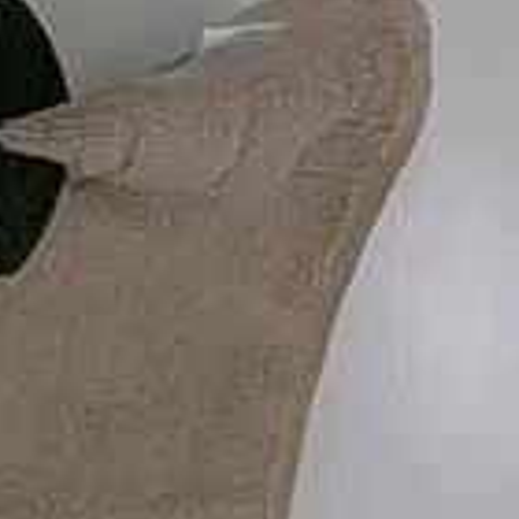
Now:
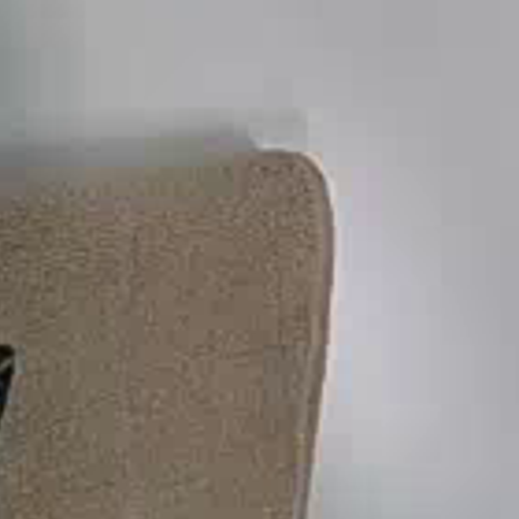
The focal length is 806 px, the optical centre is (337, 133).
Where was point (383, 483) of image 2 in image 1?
out of view
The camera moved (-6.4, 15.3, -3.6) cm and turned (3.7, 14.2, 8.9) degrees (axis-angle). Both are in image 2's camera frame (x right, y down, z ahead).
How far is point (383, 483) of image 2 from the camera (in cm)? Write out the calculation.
In image 1: out of view, so can't triangulate
Depth by eye ≈ 40.1 cm
